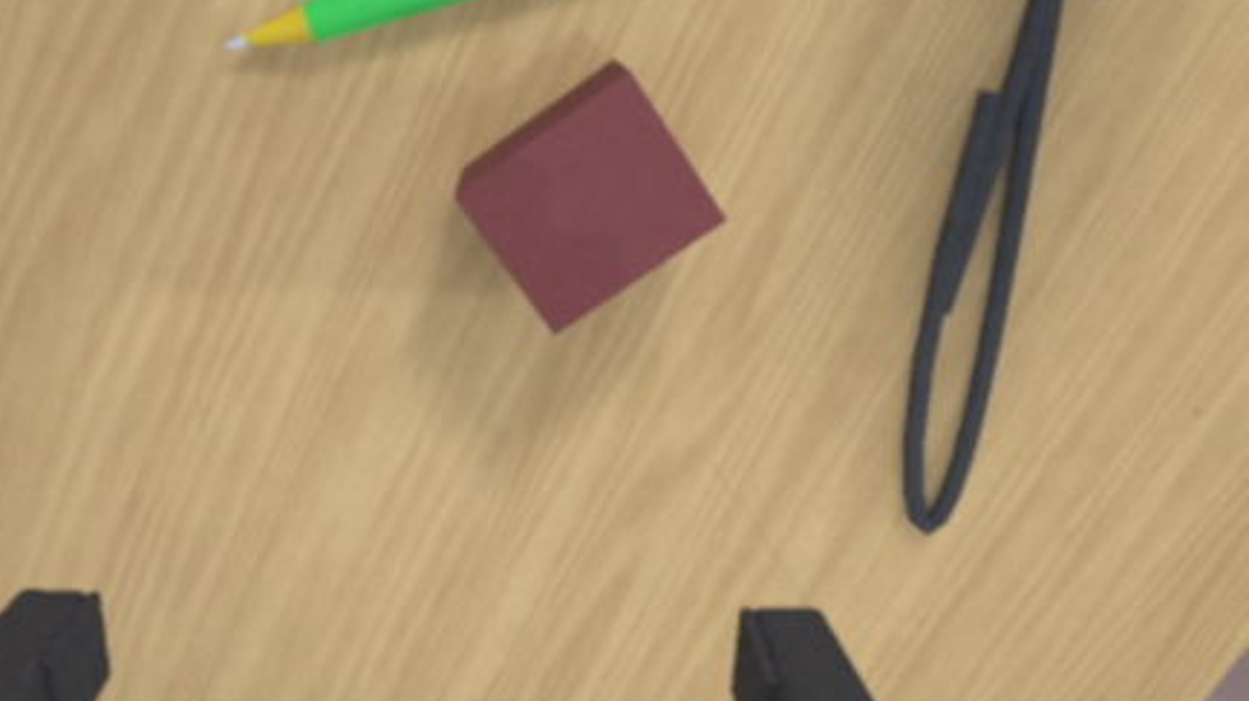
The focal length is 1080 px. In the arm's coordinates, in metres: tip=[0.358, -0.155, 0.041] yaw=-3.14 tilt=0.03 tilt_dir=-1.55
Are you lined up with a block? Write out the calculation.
Block: at (587, 197)
Spot straight below the gripper: (468, 324)
Error right in the picture ~ 0.024 m
Error up in the picture ~ 0.038 m
Picture right, in the arm's axes = (cos(yaw), sin(yaw)) = (cos(-3.14), sin(-3.14)) = (-1.000, -0.002)
Picture up, in the arm's axes = (-sin(yaw), cos(yaw)) = (0.002, -1.000)
Move = error right * picture right + error up * picture up = 0.024 * (-1.000, -0.002) + 0.038 * (0.002, -1.000) = (-0.024, -0.038) m
Target = tip + move = (0.358, -0.155) + (-0.024, -0.038) = (0.334, -0.193) m
Length of the move = sqrt((-0.024)**2 + (-0.038)**2) = 0.045 m
Lined up (within 0.02 m)? 0.045 >= 0.02, so no
